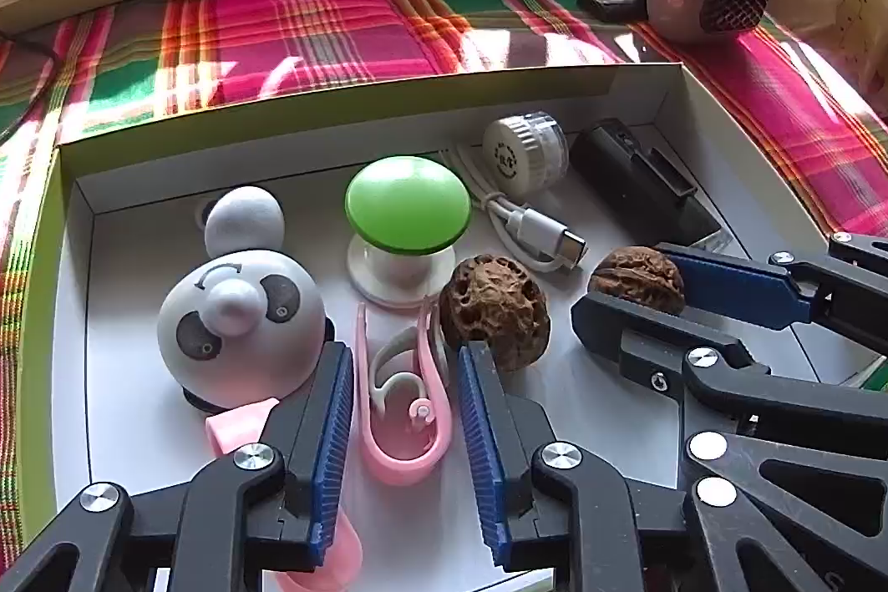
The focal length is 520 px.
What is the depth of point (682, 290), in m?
0.136
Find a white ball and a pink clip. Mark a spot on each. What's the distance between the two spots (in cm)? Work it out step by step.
White ball: pixel (242, 220), depth ~ 13.7 cm
Pink clip: pixel (404, 412), depth ~ 11.7 cm
Offset in the image plane ~ 6.4 cm
Depth offset = 13.7 - 11.7 = 2.0 cm
Straight-line distance = sqrt(offset in the image plane**2 + depth offset**2) = sqrt(6.4**2 + 2.0**2) = 6.7 cm
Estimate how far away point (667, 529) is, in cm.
6.2
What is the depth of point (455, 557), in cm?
10.7
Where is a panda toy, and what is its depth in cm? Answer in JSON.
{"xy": [236, 318], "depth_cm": 11.9}
